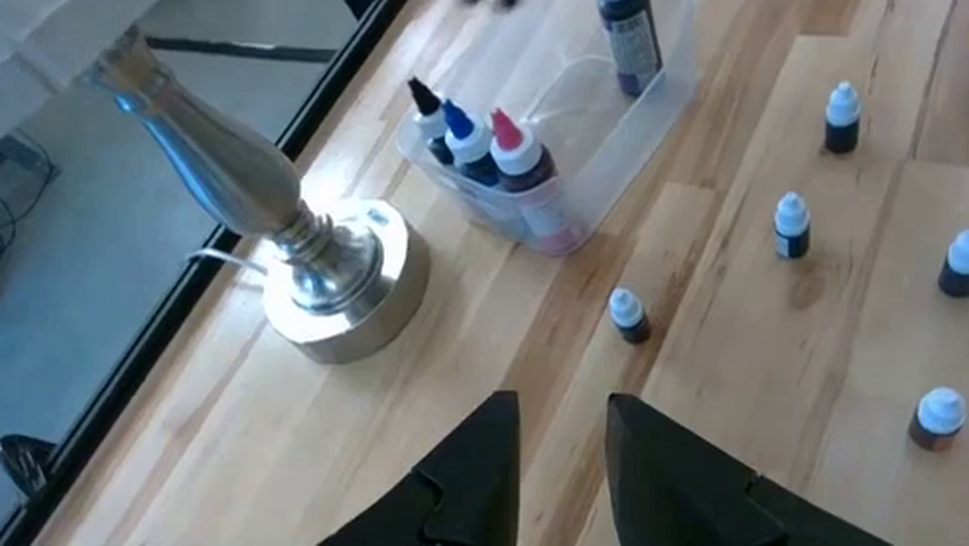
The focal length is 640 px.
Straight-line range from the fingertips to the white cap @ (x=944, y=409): 25.4 cm.
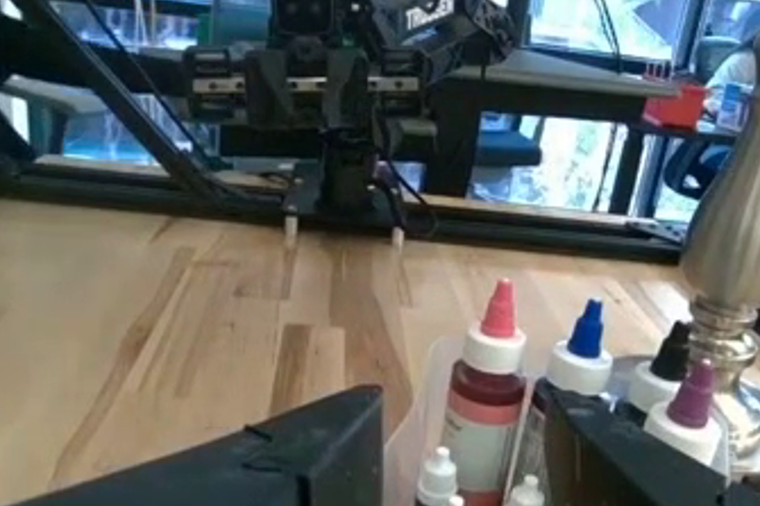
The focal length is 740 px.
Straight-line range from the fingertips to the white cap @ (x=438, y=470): 20.3 cm.
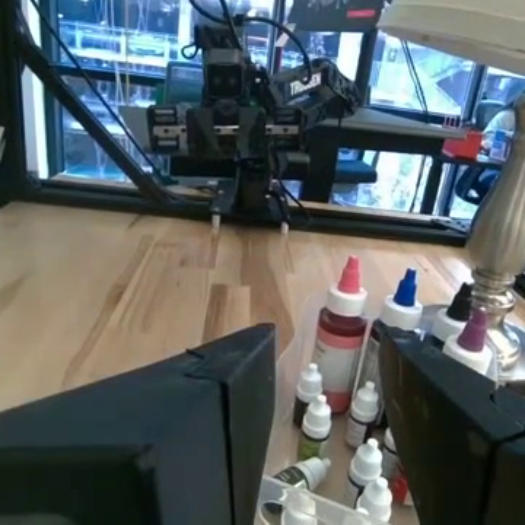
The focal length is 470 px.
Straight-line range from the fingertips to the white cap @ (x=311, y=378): 20.3 cm.
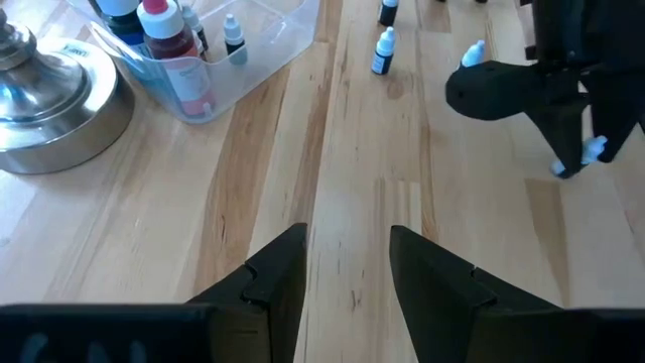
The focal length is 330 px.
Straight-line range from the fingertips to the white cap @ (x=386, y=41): 26.7 cm.
